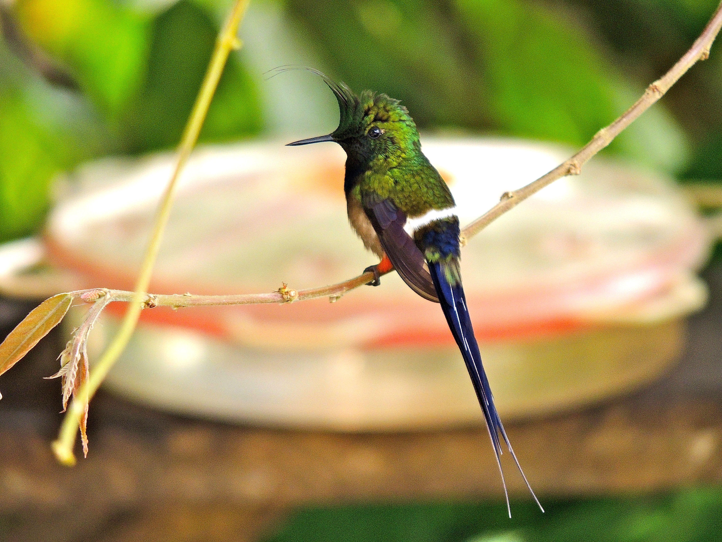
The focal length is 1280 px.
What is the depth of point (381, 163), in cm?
28.7
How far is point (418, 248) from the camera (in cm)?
27.5
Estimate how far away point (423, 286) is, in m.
0.270
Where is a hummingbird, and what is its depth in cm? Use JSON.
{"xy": [407, 223], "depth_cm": 28.1}
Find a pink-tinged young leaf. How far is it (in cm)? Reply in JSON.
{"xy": [76, 387], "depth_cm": 25.6}
